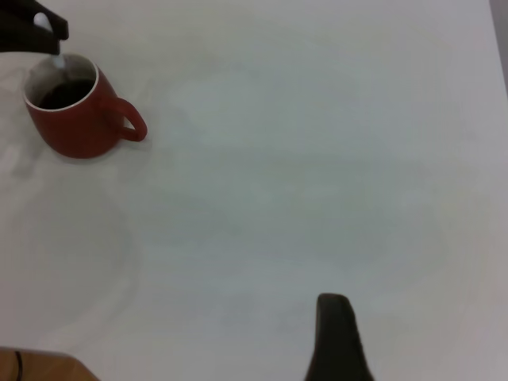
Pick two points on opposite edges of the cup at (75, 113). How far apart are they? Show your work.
True span ≈ 10.0 cm
Edge pixels: (45, 141), (109, 83)
Span in pixels = sqrt((109 - 45)^2 + (141 - 83)^2) = 86 px
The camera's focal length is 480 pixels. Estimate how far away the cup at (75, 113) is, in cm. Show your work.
Depth = focal length * true span / span in pixels = 480 * 10.0 / 86 = 55.8 cm
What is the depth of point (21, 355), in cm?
47.6
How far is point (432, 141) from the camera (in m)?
0.58
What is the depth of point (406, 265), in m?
0.51
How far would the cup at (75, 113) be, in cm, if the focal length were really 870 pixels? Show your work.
Depth = focal length * true span / span in pixels = 870 * 10.0 / 86 = 101.2 cm
